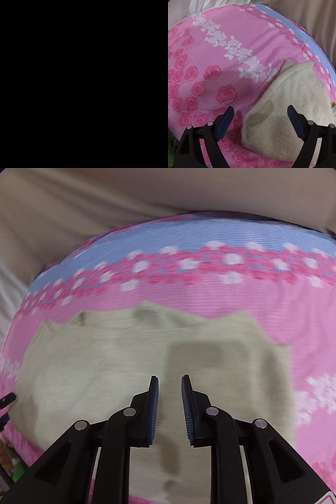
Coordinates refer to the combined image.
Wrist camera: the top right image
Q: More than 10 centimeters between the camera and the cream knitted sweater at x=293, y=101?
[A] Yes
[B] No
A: [A]
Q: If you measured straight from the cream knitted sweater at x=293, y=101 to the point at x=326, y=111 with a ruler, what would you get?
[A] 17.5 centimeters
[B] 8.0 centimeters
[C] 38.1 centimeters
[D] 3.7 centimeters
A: [A]
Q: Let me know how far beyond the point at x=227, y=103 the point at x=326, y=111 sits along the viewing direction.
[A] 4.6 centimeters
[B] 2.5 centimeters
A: [A]
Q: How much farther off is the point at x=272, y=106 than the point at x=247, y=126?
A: 2.0 centimeters
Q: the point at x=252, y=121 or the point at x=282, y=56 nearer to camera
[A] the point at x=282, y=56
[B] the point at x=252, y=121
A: [B]
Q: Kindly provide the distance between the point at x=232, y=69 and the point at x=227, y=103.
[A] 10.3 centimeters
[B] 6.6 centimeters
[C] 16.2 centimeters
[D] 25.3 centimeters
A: [B]
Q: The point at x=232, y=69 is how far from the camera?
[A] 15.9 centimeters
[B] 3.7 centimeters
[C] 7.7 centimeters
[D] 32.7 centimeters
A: [A]
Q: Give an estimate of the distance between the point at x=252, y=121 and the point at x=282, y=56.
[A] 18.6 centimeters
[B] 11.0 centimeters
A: [A]
